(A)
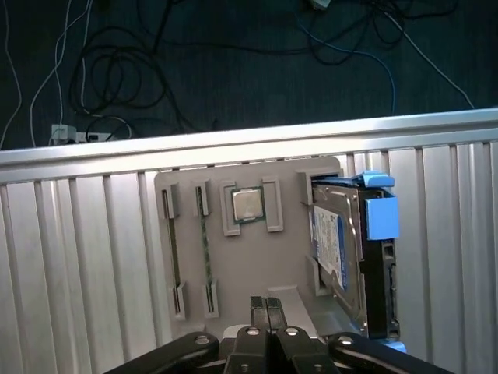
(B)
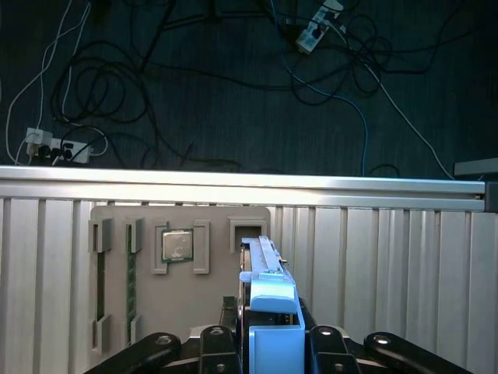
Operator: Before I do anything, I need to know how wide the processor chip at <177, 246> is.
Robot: Something like 33 mm.
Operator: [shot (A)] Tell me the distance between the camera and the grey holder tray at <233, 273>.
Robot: The depth is 349 mm.
